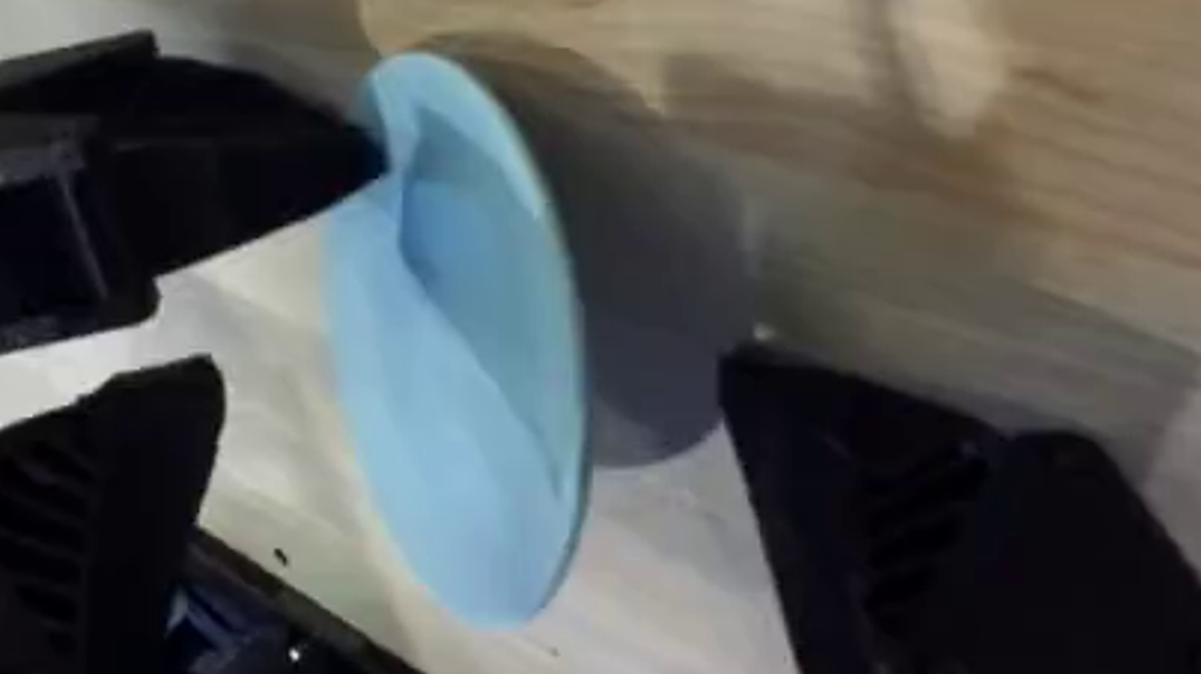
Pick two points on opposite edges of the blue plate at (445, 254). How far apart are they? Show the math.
Physical span ~ 10.8 cm
Edges: (405, 58), (511, 621)
Span in the image = sqrt((511 - 405)**2 + (621 - 58)**2) = 573 px
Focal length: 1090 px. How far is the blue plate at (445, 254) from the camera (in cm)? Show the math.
Distance from the camera = focal length * physical span / span in the image = 1090 * 10.8 / 573 = 20.5 cm
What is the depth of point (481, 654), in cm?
35.2
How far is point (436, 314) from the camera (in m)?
0.227
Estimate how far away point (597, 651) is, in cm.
30.3
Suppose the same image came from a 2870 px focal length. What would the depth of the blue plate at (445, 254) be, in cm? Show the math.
Distance from the camera = focal length * physical span / span in the image = 2870 * 10.8 / 573 = 54.1 cm
